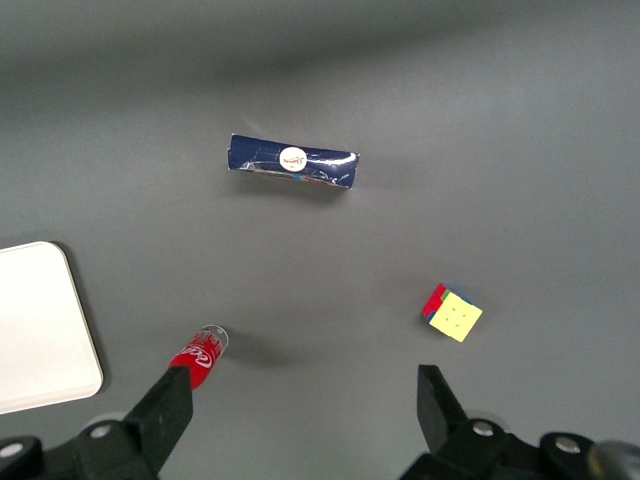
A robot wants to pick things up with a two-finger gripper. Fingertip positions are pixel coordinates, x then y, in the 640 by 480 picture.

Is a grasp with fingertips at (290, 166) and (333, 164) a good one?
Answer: No

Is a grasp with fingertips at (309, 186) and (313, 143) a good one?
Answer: Yes

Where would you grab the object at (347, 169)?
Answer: [[290, 186], [297, 138]]

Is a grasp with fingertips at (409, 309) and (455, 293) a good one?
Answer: No

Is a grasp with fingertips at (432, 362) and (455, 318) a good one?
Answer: No

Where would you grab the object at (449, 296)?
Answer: [[437, 333], [463, 286]]

